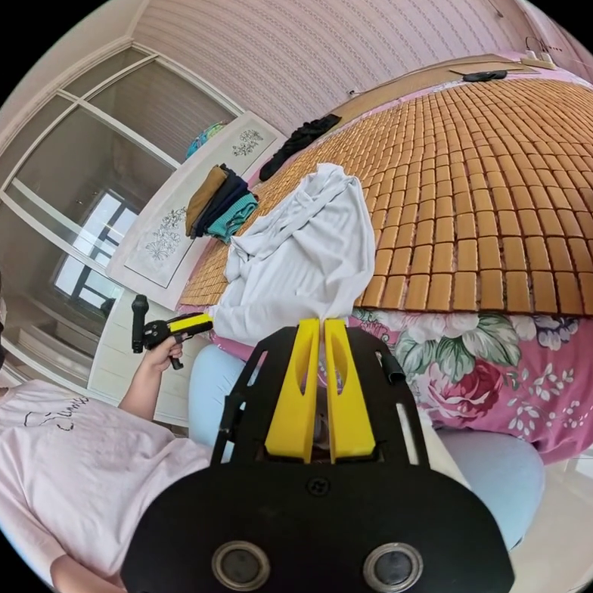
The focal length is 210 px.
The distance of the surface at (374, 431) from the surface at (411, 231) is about 27.7 cm.
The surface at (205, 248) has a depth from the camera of 158.2 cm.
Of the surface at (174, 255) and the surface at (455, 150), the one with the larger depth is the surface at (174, 255).
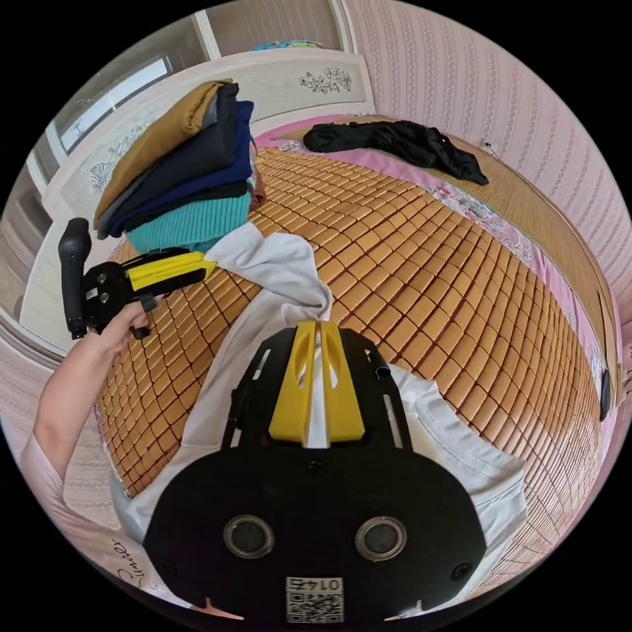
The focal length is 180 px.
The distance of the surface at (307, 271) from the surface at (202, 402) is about 23.3 cm.
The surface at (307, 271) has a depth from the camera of 24.9 cm.
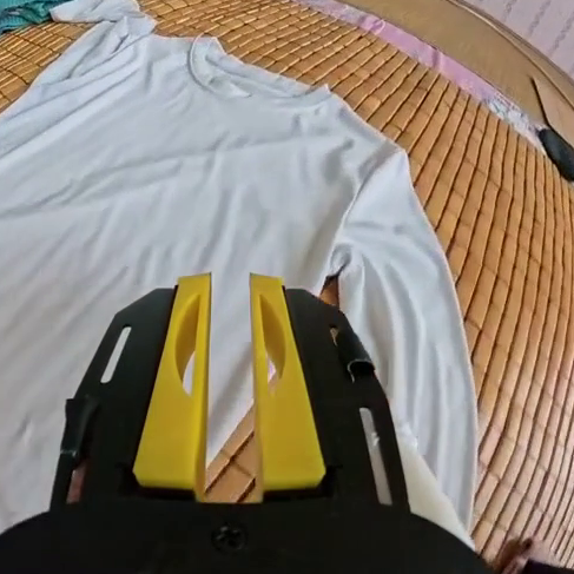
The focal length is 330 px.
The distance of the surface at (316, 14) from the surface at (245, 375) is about 77.9 cm.
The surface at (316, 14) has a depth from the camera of 61.0 cm.
